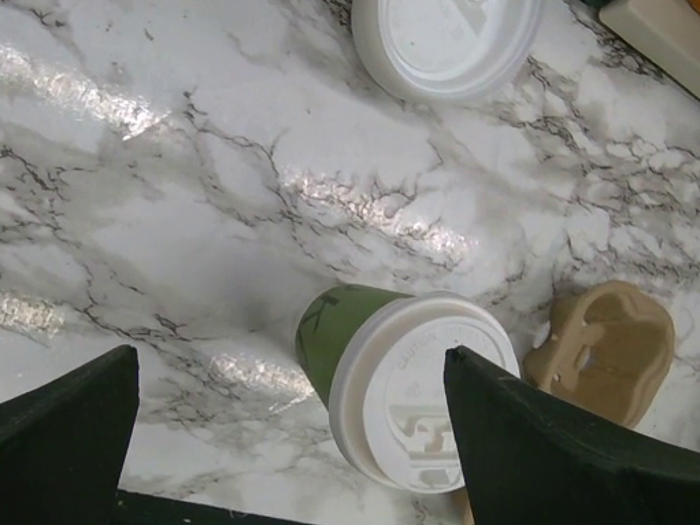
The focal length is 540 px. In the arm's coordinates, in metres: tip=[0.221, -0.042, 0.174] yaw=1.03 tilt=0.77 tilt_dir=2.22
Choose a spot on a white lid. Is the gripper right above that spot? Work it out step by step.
White lid: pixel (445, 22)
Where the gripper would land: (203, 275)
Offset right in the image ~ 0.117 m
Offset up in the image ~ 0.129 m
Image right, in the arm's axes = (cos(yaw), sin(yaw)) = (cos(1.03), sin(1.03)) = (0.515, 0.857)
Image up, in the arm's axes = (-sin(yaw), cos(yaw)) = (-0.857, 0.515)
Move = offset right * image right + offset up * image up = 0.117 * (0.515, 0.857) + 0.129 * (-0.857, 0.515) = (-0.050, 0.167) m
New position = tip + move = (0.221, -0.042) + (-0.050, 0.167) = (0.171, 0.125) m
Length of the move = sqrt((-0.050)**2 + 0.167**2) = 0.174 m
Lined up (within 0.02 m)? 0.174 >= 0.02, so no
